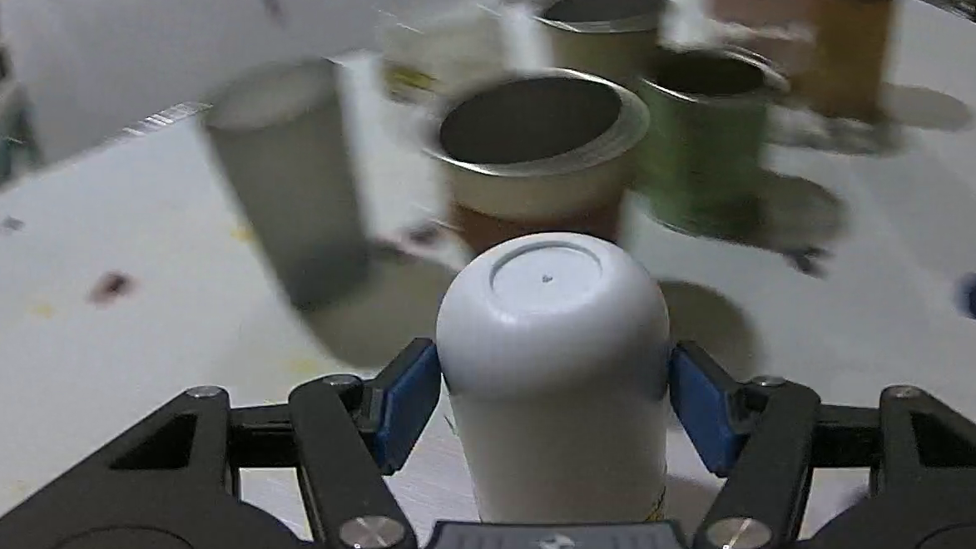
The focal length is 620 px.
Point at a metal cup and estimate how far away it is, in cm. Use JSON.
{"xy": [697, 176], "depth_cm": 31.7}
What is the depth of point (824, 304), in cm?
28.4
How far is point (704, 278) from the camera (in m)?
0.31
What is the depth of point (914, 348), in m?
0.25
